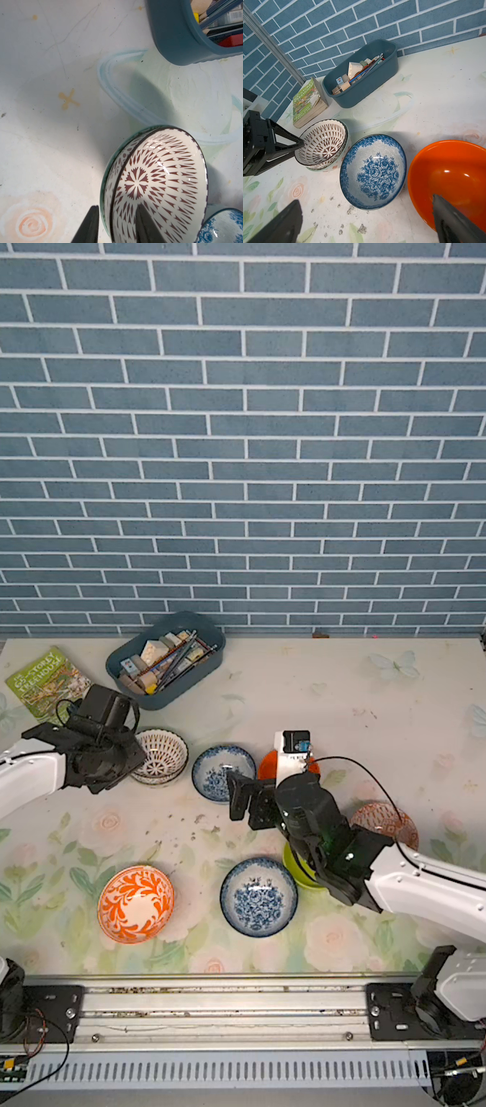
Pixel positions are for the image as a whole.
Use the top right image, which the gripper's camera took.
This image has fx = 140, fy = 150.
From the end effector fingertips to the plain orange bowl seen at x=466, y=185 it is 17.6 cm.
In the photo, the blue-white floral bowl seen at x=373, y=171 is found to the right of the gripper.
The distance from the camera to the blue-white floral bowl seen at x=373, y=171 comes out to 26.8 cm.
